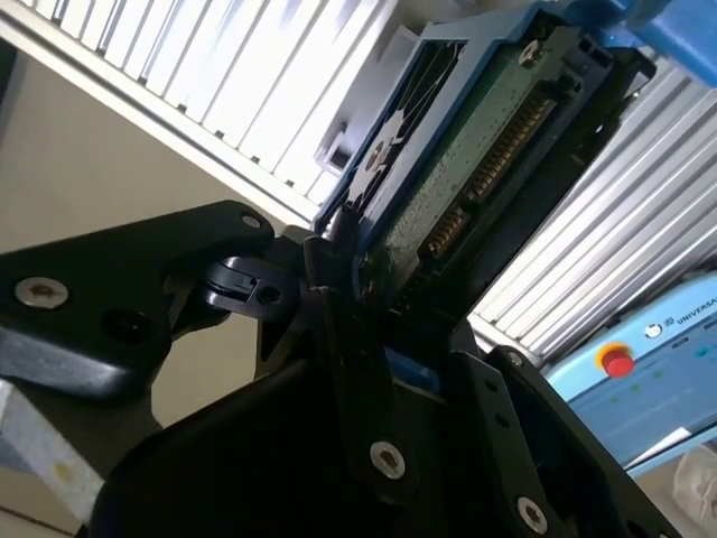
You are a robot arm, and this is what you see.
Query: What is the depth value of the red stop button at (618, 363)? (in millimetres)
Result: Its depth is about 458 mm.
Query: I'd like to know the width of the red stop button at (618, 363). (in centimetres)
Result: I'd say 3.0 cm.
